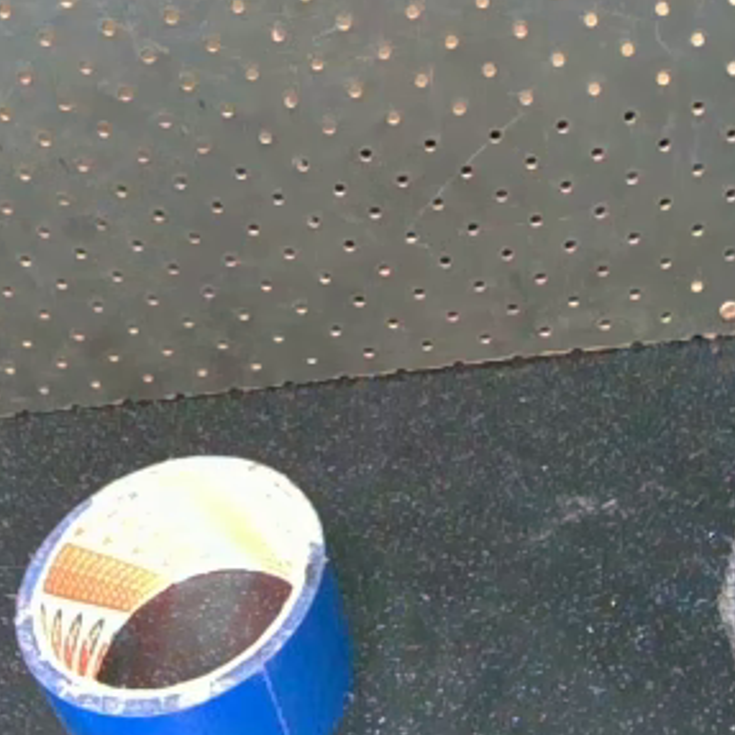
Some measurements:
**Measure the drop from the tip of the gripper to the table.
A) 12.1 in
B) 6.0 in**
B) 6.0 in

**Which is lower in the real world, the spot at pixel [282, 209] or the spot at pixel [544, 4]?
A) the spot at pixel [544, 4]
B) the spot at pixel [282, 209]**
B) the spot at pixel [282, 209]

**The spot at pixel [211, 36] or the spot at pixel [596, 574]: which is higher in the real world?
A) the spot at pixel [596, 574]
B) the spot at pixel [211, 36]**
B) the spot at pixel [211, 36]

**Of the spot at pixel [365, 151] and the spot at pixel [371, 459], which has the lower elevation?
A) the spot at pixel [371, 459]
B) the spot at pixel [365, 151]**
A) the spot at pixel [371, 459]

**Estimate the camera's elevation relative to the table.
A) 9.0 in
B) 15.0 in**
A) 9.0 in

